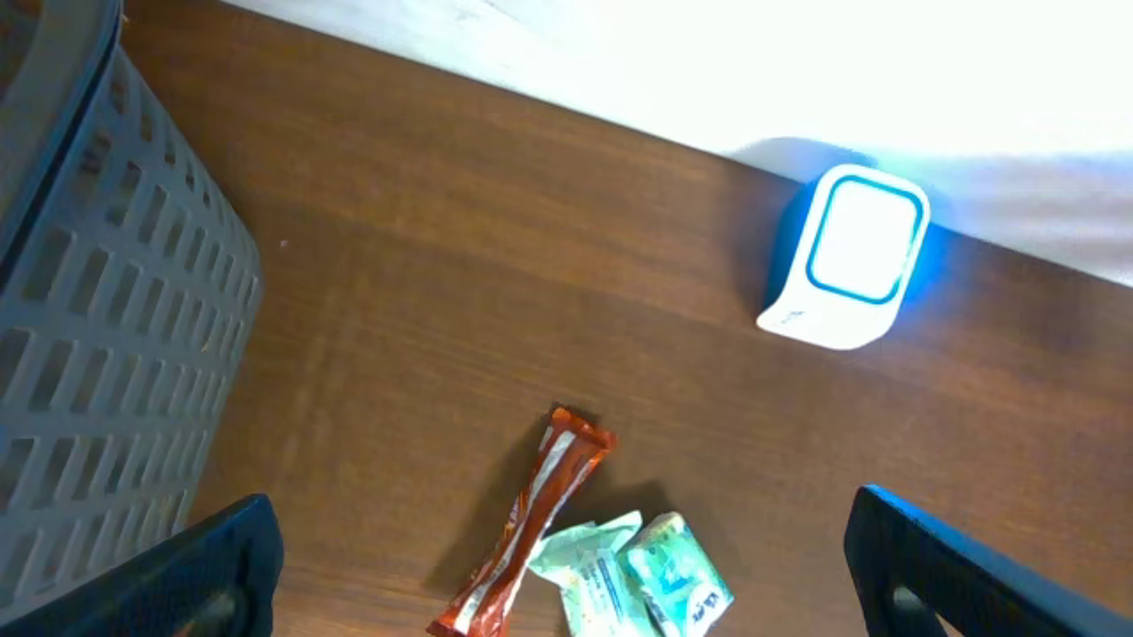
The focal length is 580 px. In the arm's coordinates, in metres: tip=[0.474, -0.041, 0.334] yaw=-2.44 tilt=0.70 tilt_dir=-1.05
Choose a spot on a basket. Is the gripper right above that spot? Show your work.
Basket: pixel (131, 283)
Spot straight below the gripper: (499, 470)
Offset right in the picture ~ -0.170 m
Offset up in the picture ~ 0.084 m
Picture right, in the arm's axes = (cos(yaw), sin(yaw)) = (cos(-2.44), sin(-2.44)) = (-0.764, -0.645)
Picture up, in the arm's axes = (-sin(yaw), cos(yaw)) = (0.645, -0.764)
Move = offset right * picture right + offset up * picture up = -0.170 * (-0.764, -0.645) + 0.084 * (0.645, -0.764) = (0.184, 0.045) m
Target = tip + move = (0.474, -0.041) + (0.184, 0.045) = (0.658, 0.004) m
Distance to move = sqrt(0.184**2 + 0.045**2) = 0.189 m
Lined up (within 0.02 m)? 0.189 >= 0.02, so no
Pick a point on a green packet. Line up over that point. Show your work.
Green packet: pixel (685, 593)
Spot straight below the gripper: (499, 470)
Offset right in the picture ~ 0.129 m
Offset up in the picture ~ -0.081 m
Picture right, in the arm's axes = (cos(yaw), sin(yaw)) = (cos(-2.44), sin(-2.44)) = (-0.764, -0.645)
Picture up, in the arm's axes = (-sin(yaw), cos(yaw)) = (0.645, -0.764)
Move = offset right * picture right + offset up * picture up = 0.129 * (-0.764, -0.645) + (-0.081) * (0.645, -0.764) = (-0.151, -0.021) m
Target = tip + move = (0.474, -0.041) + (-0.151, -0.021) = (0.323, -0.062) m
Distance to move = sqrt((-0.151)**2 + (-0.021)**2) = 0.152 m
Already lined up (within 0.02 m)? 0.152 >= 0.02, so no
